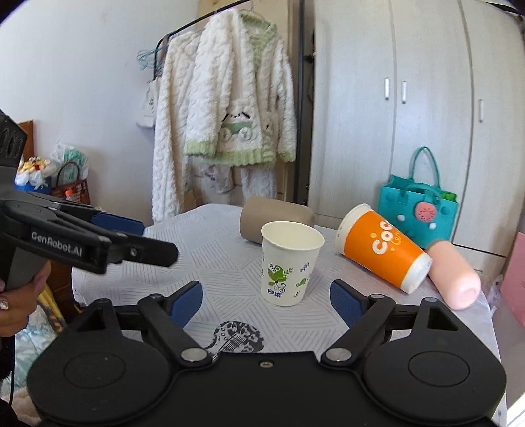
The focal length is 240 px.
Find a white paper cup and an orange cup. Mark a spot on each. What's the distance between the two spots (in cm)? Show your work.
White paper cup: pixel (285, 254), depth ≈ 23.5 cm
Orange cup: pixel (367, 239), depth ≈ 31.9 cm
Gap in the image plane ≈ 12.4 cm
Depth gap = 31.9 - 23.5 = 8.4 cm
Distance = √(gap in the image plane² + depth gap²) = √(12.4² + 8.4²) = 15.0 cm
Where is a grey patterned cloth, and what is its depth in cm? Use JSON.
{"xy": [234, 319], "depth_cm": 24.6}
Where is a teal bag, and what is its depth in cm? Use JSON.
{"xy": [423, 211], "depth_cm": 69.7}
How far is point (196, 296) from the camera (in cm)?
12.8
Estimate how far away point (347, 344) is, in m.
0.061
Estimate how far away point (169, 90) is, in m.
0.855
